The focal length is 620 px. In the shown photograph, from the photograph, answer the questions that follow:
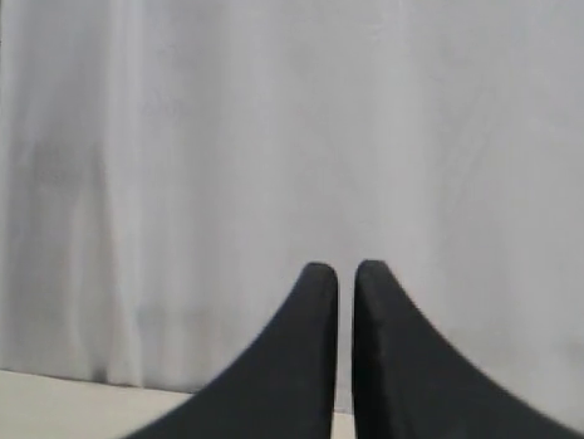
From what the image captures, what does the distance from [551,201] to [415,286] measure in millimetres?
194

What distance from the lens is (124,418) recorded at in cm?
86.6

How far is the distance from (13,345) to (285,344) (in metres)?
1.040

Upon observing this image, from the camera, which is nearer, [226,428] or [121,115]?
[226,428]

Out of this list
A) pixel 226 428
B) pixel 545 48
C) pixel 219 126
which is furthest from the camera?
pixel 219 126

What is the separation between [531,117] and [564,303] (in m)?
0.220

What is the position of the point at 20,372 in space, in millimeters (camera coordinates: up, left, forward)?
(-235, 420, 1024)

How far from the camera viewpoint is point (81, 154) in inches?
34.86

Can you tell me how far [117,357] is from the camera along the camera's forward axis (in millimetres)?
948

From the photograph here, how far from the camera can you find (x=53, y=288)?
3.148 ft

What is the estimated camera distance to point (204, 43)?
804 millimetres

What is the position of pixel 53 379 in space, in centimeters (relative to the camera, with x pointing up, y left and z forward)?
(-23.8, 35.9, 99.3)

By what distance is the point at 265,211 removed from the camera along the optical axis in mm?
828

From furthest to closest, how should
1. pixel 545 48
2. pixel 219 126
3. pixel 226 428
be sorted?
pixel 219 126
pixel 545 48
pixel 226 428

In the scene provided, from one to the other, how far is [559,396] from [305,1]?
563 millimetres

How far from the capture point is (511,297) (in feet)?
2.422

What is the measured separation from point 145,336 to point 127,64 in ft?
1.290

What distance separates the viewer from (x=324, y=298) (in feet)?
0.348

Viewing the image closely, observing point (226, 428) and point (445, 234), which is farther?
point (445, 234)

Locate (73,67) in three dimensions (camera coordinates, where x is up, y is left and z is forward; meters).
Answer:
(0.210, 0.301, 0.862)

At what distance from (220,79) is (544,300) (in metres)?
0.485

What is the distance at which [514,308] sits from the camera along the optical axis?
2.429ft
